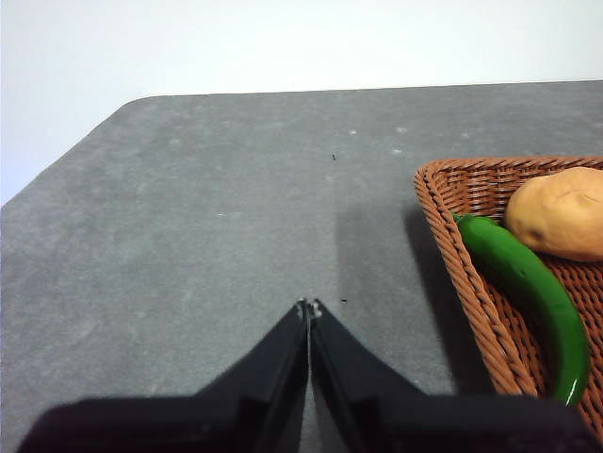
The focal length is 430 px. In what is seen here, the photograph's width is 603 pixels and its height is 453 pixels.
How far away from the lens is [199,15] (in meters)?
0.654

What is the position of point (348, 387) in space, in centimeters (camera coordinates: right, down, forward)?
(0.7, 3.0, 8.1)

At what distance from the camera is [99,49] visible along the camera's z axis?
2.244ft

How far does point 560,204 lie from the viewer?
284 millimetres

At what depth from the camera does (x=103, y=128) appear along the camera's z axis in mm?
626

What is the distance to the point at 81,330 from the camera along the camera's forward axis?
0.289m

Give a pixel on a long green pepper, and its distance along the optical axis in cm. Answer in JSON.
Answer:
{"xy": [523, 284], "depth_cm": 26.0}

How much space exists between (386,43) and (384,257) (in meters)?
0.462

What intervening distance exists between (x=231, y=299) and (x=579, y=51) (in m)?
0.708

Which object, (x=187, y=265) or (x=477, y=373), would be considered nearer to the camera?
(x=477, y=373)

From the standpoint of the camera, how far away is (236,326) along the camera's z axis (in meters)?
0.287

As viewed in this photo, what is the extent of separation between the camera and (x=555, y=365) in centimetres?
22.4

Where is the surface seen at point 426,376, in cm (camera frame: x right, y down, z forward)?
(6.8, 8.6, 24.9)

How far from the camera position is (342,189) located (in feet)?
1.436

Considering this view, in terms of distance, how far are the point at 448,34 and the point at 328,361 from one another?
2.299 feet

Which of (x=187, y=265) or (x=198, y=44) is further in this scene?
(x=198, y=44)

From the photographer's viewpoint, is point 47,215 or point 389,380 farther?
point 47,215

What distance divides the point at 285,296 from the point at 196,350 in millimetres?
72
